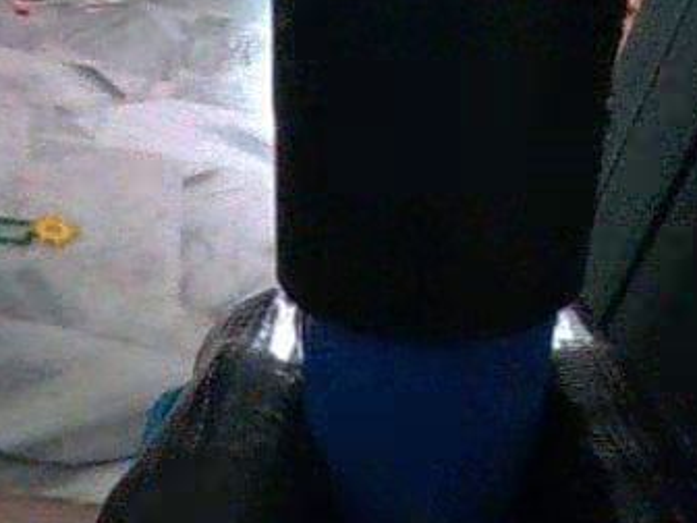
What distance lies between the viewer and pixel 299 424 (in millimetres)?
67

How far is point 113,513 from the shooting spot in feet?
0.207

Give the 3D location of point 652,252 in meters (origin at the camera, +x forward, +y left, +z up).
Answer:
(0.864, -0.308, 0.009)

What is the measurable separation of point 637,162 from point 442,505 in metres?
0.820

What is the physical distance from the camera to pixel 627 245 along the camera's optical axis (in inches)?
34.30

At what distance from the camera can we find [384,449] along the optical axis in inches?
2.47

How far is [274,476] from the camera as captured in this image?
6.2 centimetres

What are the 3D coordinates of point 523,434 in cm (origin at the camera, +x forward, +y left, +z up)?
(6.7, -1.4, -1.4)

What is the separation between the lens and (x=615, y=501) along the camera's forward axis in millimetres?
62

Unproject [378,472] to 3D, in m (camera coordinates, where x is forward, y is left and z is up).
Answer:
(0.064, -0.002, -0.016)

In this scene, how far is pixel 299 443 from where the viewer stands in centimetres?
6.6

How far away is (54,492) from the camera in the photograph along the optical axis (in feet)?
3.407

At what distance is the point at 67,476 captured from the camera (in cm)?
106.5
